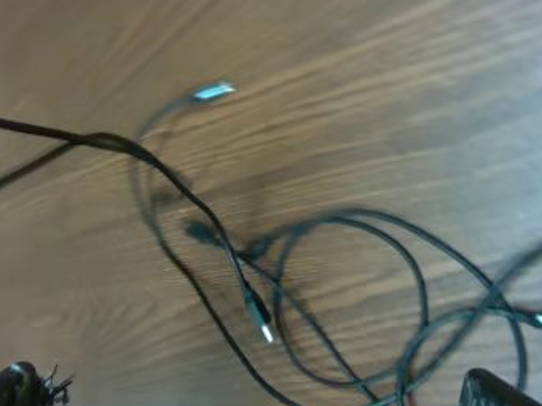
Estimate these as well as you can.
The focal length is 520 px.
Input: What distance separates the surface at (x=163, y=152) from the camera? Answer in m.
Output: 0.493 metres
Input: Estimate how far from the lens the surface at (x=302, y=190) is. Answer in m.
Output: 0.396 metres
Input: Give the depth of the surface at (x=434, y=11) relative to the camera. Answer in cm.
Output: 32.6 centimetres
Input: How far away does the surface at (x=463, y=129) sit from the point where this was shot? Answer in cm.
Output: 32.0 centimetres
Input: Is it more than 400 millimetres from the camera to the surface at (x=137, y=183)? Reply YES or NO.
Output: YES
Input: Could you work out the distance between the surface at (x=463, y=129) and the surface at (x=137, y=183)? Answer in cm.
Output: 32.4 centimetres
